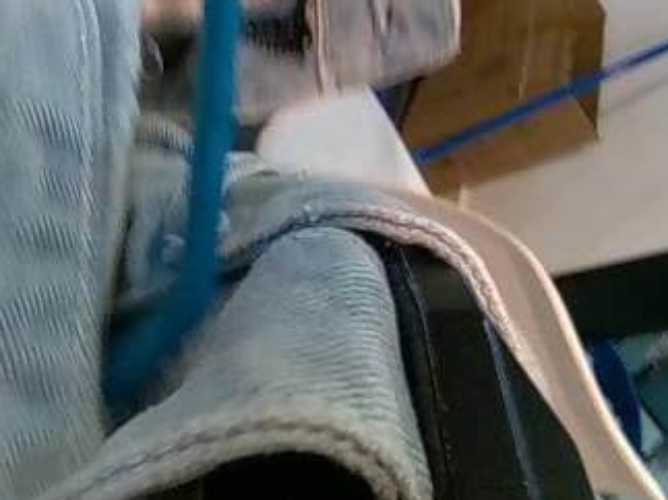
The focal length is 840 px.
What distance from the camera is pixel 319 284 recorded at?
79 mm

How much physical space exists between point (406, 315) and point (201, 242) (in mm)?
29

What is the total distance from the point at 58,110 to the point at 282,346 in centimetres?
5.5

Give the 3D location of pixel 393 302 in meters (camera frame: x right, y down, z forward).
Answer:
(0.006, 0.005, 0.081)

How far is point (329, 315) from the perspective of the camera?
0.243 ft

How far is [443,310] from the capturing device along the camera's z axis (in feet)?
0.260

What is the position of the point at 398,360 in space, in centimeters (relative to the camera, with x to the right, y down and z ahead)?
(0.5, 0.9, 7.3)

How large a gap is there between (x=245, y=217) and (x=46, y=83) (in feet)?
0.116

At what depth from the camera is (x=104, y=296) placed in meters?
0.098

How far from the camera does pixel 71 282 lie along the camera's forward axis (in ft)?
0.316

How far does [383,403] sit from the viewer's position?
0.067 m

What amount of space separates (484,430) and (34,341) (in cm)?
5.0

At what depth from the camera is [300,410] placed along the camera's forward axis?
0.065m

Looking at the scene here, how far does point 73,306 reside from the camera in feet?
0.311

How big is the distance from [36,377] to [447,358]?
44mm

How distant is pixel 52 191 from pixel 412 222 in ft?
0.146

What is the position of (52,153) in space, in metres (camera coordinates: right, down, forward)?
(-0.036, -0.012, 0.103)

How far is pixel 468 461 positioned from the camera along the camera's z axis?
0.215 feet
